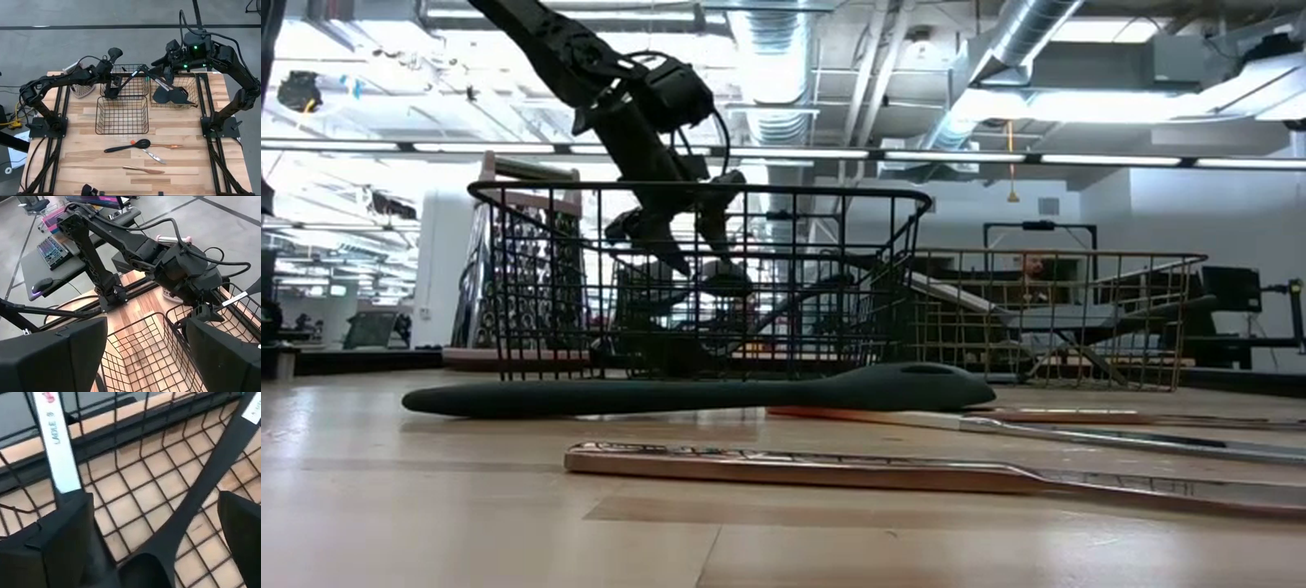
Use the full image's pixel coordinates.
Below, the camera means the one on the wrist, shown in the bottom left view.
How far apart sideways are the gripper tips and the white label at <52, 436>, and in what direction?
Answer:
Something like 56 millimetres left.
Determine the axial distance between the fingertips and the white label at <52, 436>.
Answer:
30 millimetres ahead.
